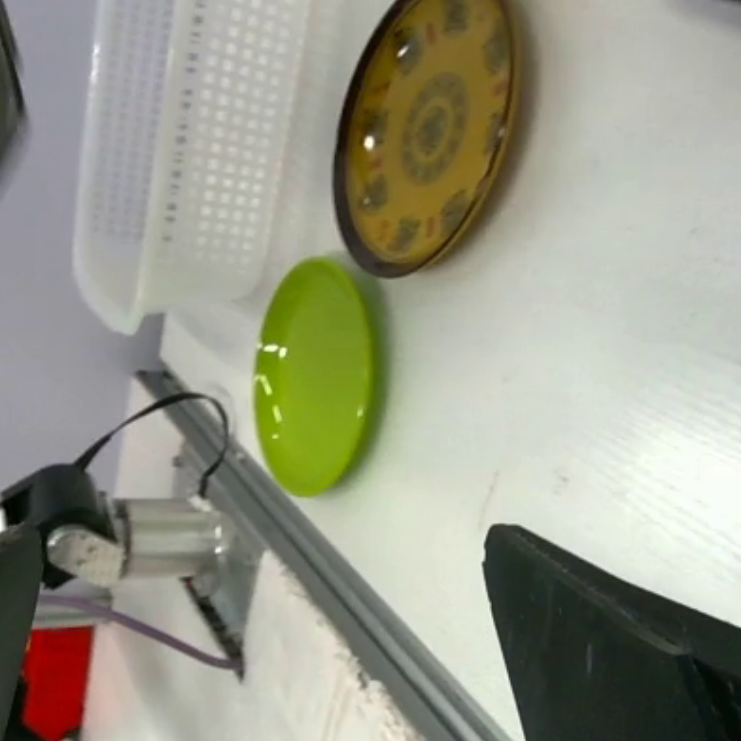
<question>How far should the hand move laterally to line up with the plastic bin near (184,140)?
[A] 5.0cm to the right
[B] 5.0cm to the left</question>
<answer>[B] 5.0cm to the left</answer>
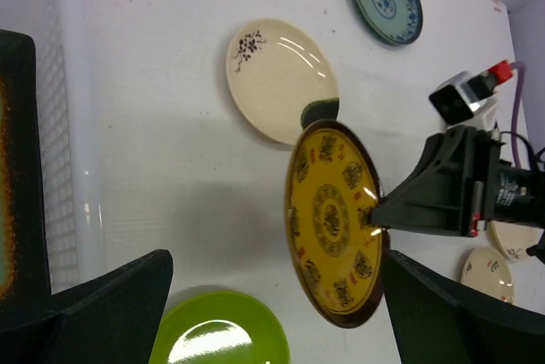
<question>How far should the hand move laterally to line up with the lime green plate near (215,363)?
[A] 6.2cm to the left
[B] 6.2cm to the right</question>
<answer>[A] 6.2cm to the left</answer>
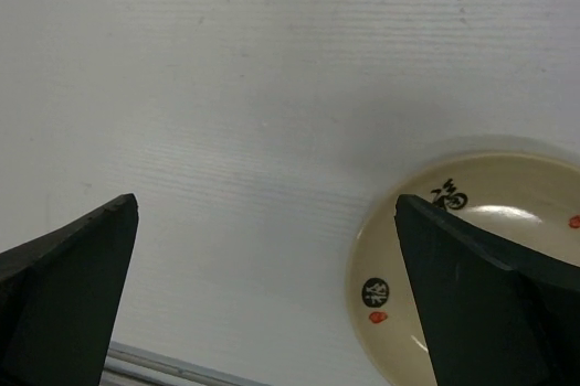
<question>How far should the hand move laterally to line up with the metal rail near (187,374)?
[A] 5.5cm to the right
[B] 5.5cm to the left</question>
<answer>[B] 5.5cm to the left</answer>
